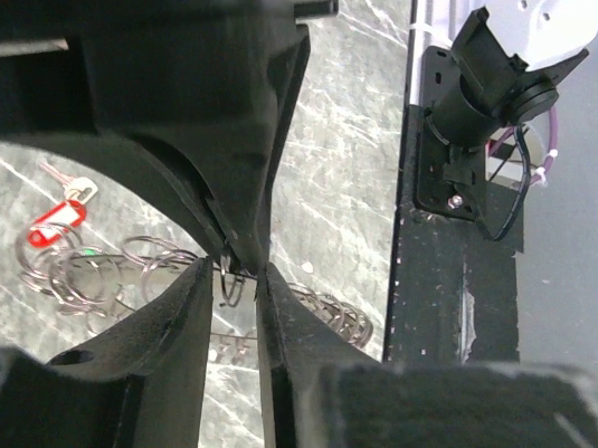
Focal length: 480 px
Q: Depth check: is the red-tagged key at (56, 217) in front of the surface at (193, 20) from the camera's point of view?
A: No.
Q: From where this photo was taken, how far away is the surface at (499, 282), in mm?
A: About 450 mm.
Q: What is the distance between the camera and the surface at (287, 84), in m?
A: About 0.138 m.
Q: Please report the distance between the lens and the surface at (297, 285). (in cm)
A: About 40.2 cm.
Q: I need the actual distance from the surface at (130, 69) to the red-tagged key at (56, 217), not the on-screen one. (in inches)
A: About 13.7 in.
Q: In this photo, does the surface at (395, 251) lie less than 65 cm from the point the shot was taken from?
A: Yes.
